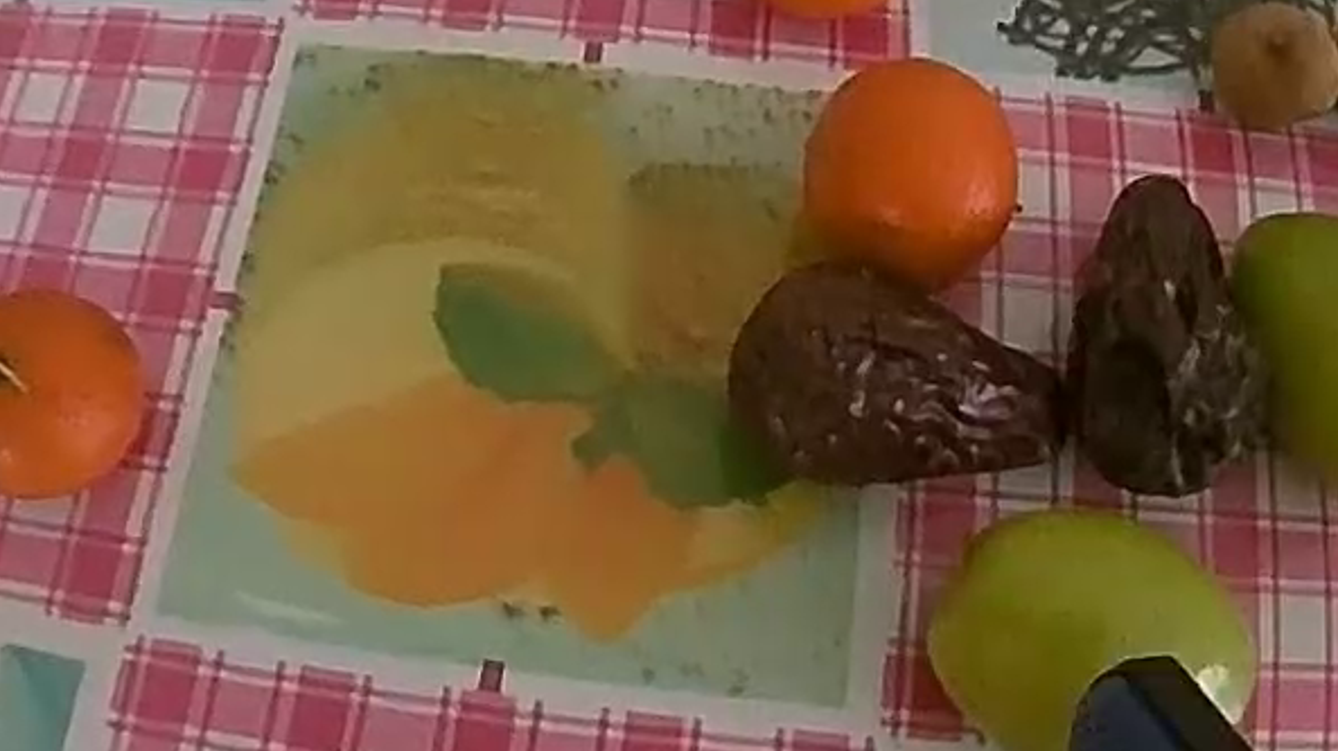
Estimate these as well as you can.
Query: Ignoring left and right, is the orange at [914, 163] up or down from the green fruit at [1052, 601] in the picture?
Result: up
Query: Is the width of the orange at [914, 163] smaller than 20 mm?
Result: no
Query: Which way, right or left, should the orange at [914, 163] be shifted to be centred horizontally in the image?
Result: left
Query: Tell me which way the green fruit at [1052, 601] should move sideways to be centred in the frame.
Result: left
